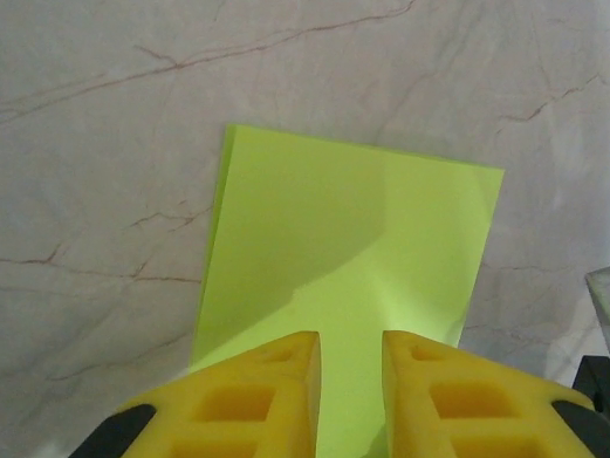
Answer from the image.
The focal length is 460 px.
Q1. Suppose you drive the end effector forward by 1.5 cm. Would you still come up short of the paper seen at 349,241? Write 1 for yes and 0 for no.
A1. 1

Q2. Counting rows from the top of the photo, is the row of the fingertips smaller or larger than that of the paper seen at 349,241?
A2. larger

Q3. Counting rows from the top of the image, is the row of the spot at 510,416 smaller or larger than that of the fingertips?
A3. larger

